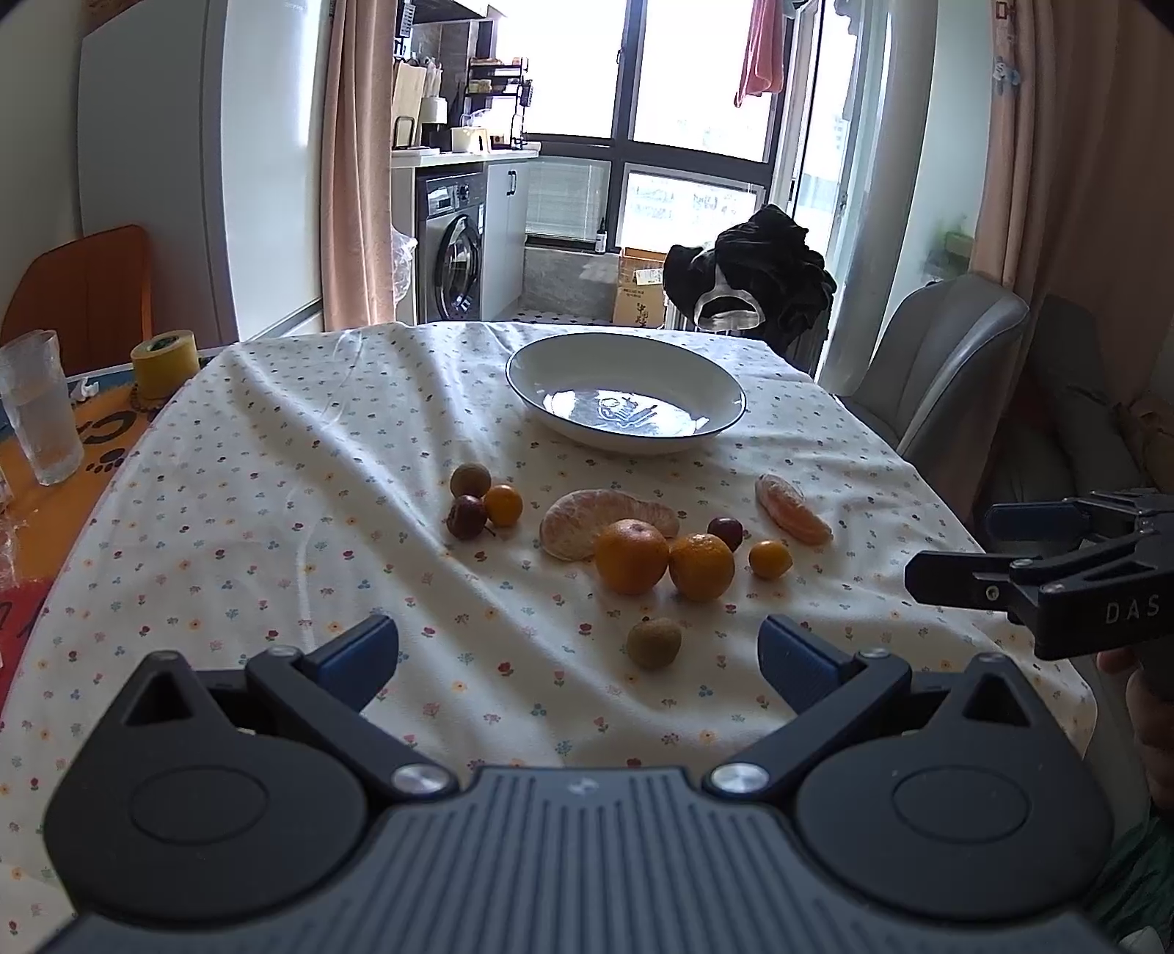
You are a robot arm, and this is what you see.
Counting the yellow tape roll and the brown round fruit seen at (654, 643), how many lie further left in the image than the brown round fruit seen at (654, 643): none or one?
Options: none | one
one
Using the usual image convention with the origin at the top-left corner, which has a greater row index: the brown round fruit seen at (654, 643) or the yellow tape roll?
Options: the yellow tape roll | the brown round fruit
the brown round fruit
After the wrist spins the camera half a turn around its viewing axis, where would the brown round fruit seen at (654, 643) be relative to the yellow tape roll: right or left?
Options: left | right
left
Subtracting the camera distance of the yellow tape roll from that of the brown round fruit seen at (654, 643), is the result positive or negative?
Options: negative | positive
negative
